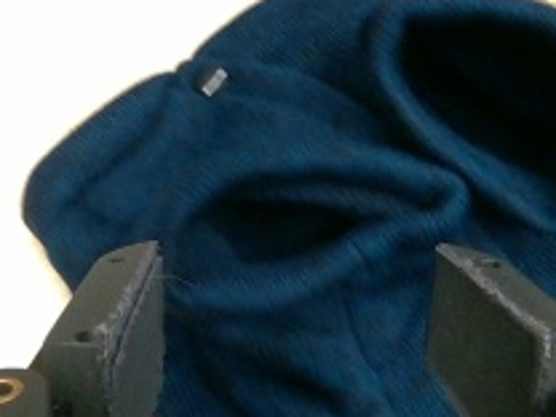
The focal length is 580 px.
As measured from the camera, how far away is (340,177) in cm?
17.7

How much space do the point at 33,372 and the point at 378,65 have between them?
153 mm

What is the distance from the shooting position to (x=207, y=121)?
7.66 inches

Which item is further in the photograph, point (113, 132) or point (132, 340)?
point (113, 132)

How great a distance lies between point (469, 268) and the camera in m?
0.093

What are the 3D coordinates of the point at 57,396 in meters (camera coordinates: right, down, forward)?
(-0.027, 0.023, 0.068)

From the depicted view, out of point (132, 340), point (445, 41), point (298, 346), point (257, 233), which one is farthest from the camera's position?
point (445, 41)

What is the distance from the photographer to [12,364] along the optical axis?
0.170 metres

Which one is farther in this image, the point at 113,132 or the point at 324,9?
the point at 324,9

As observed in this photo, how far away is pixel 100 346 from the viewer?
0.226 ft

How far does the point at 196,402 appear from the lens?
15.9 cm

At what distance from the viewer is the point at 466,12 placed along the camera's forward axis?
0.628 ft

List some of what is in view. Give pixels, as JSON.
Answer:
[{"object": "garment", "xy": [426, 265]}]

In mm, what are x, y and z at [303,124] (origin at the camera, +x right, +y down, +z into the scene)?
(8, -27, 190)

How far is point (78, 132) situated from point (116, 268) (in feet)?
0.362

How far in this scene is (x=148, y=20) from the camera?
0.815 ft

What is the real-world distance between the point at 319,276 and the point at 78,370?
0.104 m

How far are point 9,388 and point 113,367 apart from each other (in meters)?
0.013
